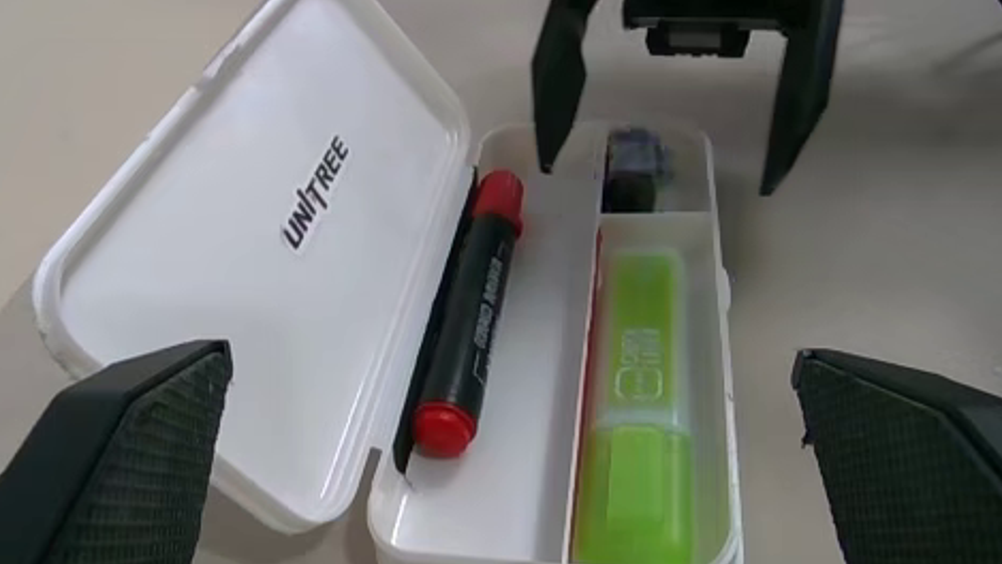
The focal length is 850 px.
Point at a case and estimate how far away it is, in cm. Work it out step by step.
Position in the image: (312, 507)
Edges: (125, 162), (734, 449)
Apparent span = √((734 − 125)² + (449 − 162)²) = 673 px
Actual span ≈ 15.8 cm
Distance from the camera = focal length × actual span ÷ apparent span = 850 × 15.8 ÷ 673 = 20.0 cm
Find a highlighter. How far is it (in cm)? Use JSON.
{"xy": [639, 409], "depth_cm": 21.9}
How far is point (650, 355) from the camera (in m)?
0.23
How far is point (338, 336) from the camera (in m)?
0.23
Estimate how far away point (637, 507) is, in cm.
19.6
